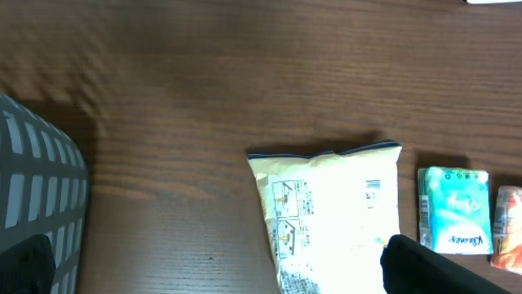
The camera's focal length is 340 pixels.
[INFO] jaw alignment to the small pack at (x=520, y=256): right 263 mm, then down 150 mm
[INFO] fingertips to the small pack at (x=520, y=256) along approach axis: 146 mm
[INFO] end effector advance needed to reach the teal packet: 159 mm
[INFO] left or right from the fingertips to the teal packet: right
